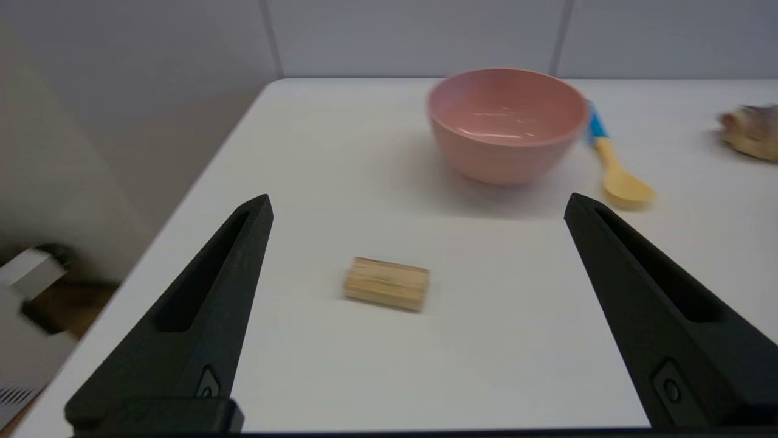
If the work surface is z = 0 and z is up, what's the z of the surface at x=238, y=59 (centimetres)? Its height is 3.0 cm.
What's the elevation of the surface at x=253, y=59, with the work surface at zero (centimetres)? Its height is 3.0 cm.
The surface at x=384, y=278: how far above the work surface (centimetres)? Its height is 1.5 cm.
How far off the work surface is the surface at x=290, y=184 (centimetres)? Its height is 0.0 cm.
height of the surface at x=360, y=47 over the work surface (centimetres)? It's 4.4 cm up.
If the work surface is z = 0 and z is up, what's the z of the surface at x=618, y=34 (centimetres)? It's 5.6 cm up.
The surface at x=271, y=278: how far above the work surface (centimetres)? It's 0.0 cm up.
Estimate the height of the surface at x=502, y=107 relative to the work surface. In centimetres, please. It's 3.7 cm up.
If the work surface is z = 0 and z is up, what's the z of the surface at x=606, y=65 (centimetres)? Its height is 1.5 cm.
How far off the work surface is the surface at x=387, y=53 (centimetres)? It's 3.5 cm up.
